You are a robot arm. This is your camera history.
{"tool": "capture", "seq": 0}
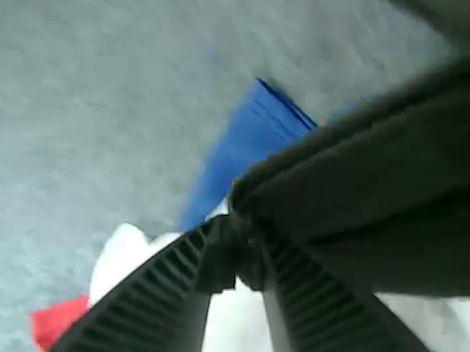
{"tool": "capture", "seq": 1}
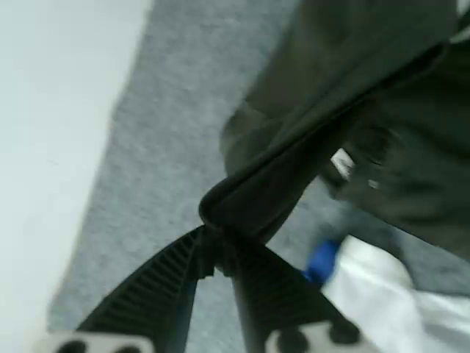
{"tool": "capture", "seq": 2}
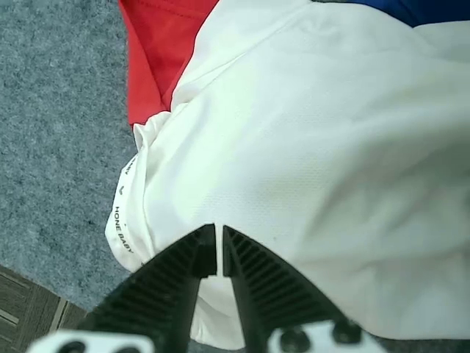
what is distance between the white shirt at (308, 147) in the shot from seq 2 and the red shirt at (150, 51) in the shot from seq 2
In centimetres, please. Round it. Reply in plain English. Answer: They're about 14 cm apart.
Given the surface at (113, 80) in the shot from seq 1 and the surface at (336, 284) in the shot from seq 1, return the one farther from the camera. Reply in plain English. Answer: I'd go with the surface at (113, 80) in the shot from seq 1.
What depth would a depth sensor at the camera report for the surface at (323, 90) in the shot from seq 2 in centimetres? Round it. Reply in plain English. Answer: About 15 cm.
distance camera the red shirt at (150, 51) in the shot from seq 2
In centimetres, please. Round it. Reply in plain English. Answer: Roughly 23 cm from the viewpoint.
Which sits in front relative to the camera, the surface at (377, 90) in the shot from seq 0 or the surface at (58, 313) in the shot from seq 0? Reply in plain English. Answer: Pretty sure it's the surface at (377, 90) in the shot from seq 0.
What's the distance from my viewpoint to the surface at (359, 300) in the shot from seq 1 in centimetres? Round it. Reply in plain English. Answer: It's about 23 cm away.
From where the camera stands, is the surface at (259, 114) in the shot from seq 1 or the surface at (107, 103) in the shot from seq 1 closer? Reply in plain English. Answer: It's the surface at (259, 114) in the shot from seq 1.
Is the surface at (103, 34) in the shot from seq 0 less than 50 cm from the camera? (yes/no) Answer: yes
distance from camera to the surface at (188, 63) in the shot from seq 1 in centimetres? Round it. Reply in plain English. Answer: The surface at (188, 63) in the shot from seq 1 sits about 31 cm away.
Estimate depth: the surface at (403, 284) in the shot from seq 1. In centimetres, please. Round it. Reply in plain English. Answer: About 22 cm from the camera.
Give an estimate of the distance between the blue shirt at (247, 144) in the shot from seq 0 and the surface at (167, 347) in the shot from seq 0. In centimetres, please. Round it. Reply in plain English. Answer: My estimate is 22 cm.
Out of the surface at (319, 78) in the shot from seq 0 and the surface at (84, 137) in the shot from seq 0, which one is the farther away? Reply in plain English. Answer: The surface at (84, 137) in the shot from seq 0, I'd say.
